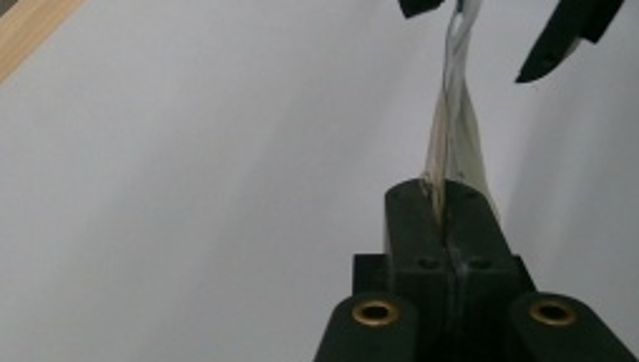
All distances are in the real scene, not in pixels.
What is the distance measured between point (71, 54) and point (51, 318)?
0.668 ft

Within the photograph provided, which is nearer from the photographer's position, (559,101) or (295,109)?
(559,101)

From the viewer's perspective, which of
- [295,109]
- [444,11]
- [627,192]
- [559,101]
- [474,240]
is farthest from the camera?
[444,11]

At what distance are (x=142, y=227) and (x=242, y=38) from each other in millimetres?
153

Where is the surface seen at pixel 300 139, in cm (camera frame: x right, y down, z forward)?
(-1.1, -2.5, 33.6)

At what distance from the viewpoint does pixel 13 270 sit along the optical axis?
32.1cm

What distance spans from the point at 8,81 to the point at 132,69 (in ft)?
0.30

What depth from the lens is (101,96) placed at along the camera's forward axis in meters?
0.39

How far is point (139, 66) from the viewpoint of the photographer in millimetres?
395

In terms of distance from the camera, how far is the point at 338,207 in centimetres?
30.4

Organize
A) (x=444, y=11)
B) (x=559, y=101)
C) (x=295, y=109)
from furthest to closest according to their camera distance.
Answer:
(x=444, y=11)
(x=295, y=109)
(x=559, y=101)

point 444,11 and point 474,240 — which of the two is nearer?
point 474,240

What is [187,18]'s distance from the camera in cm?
41.5

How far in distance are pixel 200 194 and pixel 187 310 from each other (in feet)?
0.23

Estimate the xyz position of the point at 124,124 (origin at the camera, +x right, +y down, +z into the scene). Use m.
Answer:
(-0.125, -0.036, 0.368)

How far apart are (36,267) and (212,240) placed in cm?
10.1

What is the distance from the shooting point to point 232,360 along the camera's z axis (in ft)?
0.88

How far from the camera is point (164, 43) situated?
0.40 meters

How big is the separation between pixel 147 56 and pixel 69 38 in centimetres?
7.0

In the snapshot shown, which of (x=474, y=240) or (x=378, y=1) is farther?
(x=378, y=1)

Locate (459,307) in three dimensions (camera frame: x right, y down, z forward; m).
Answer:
(0.021, 0.019, 0.079)

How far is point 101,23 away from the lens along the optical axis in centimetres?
42.9

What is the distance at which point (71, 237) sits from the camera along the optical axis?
32.7cm
